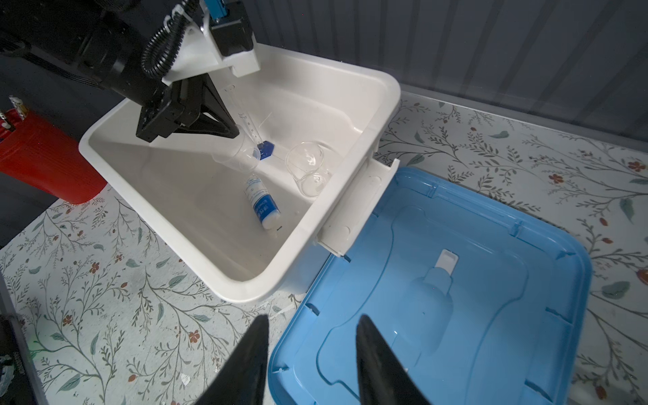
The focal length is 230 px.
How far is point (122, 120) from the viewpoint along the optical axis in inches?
11.99

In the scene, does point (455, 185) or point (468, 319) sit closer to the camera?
point (468, 319)

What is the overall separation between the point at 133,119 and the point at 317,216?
312 millimetres

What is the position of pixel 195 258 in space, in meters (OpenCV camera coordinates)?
(-0.088, 0.043, 0.171)

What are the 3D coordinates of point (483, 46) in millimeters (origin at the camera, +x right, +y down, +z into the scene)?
(274, -225, 361)

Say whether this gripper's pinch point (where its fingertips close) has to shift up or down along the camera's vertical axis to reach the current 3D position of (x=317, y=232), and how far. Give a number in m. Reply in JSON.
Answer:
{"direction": "up", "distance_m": 0.026}

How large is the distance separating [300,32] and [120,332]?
658mm

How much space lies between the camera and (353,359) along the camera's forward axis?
0.260 m

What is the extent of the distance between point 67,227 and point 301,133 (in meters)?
0.514

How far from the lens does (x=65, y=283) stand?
39.8 centimetres

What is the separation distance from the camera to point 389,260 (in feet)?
0.991

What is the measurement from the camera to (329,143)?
349mm

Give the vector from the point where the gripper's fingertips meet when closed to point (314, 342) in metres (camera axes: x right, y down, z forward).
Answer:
(0.003, 0.115, 0.181)

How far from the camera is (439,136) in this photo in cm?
38.3

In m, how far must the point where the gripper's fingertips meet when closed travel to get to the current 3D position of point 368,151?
0.134

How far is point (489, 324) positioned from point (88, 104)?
827 millimetres

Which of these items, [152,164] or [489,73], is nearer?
[152,164]

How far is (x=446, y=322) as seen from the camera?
0.847ft

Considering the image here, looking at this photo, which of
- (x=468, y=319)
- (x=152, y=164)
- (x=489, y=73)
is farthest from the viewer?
(x=489, y=73)

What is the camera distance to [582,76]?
0.322 meters

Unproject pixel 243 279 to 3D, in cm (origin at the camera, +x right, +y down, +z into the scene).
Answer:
(-4.9, 5.5, 16.3)

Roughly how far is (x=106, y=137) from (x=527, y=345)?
542 mm

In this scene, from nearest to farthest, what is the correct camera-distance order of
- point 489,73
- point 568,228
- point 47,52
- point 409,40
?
point 47,52, point 568,228, point 489,73, point 409,40

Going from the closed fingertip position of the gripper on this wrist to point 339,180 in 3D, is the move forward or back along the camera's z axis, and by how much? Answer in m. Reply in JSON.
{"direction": "forward", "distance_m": 0.081}

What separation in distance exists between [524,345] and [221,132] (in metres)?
0.414

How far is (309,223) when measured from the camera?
0.164 metres
